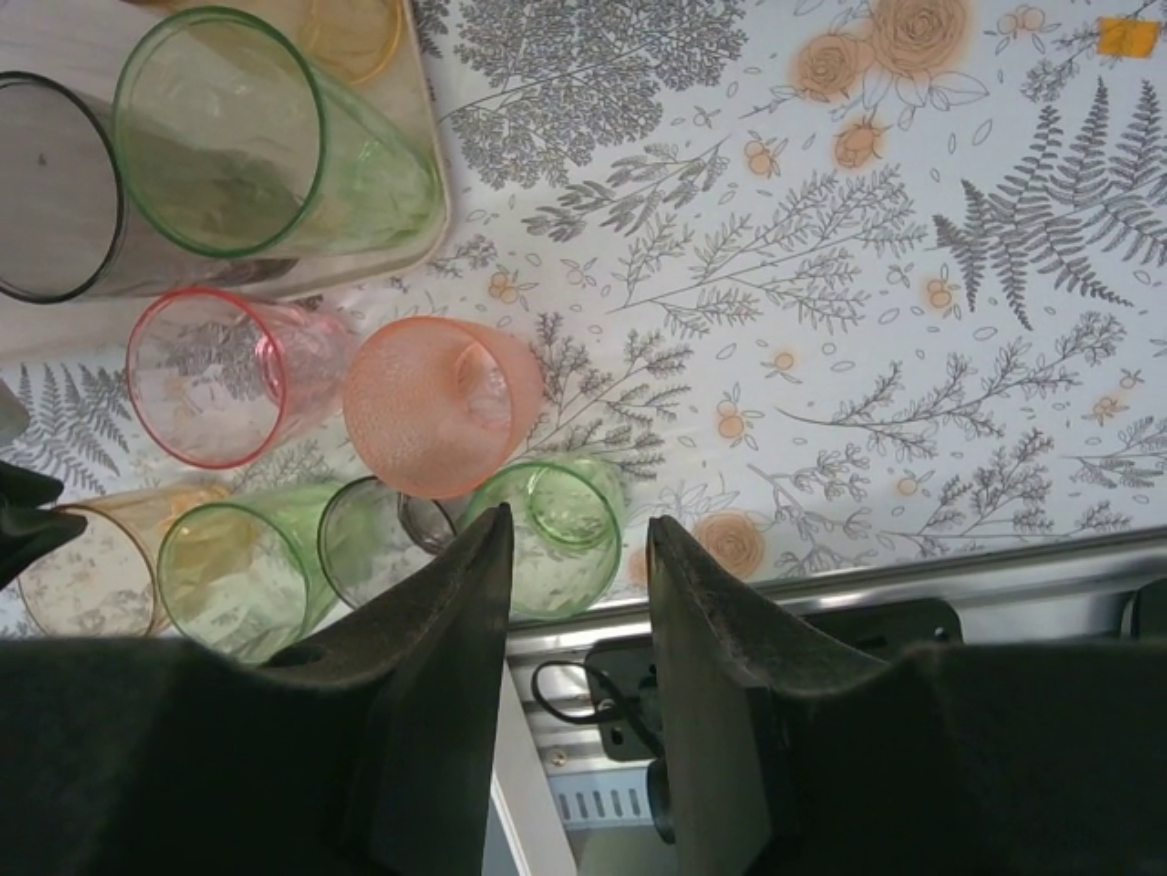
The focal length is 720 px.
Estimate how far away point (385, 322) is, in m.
0.40
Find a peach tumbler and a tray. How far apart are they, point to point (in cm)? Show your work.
Peach tumbler: at (444, 393), depth ≈ 39.3 cm
Tray: at (70, 41), depth ≈ 39.9 cm
Offset across the image ≈ 29.0 cm
Depth offset = 39.9 − 39.3 = 0.6 cm
Total distance = √(offset across the image² + depth offset²) = √(29.0² + 0.6²) = 29.0 cm
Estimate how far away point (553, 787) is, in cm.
43.1
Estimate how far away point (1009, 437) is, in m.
0.35
